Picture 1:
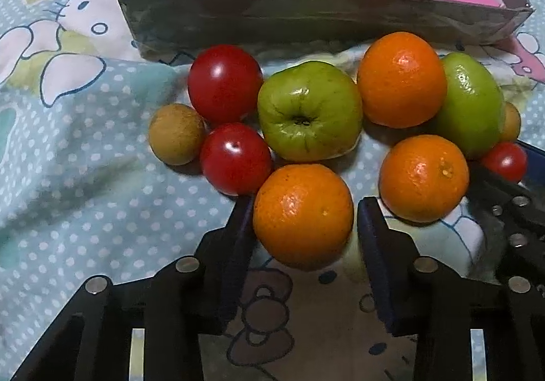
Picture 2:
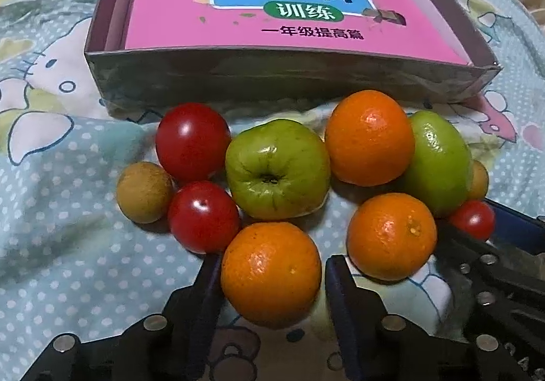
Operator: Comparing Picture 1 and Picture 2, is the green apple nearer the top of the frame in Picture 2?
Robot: no
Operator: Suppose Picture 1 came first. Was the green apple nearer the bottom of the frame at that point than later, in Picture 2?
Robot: no
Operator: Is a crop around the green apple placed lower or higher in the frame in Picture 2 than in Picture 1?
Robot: lower
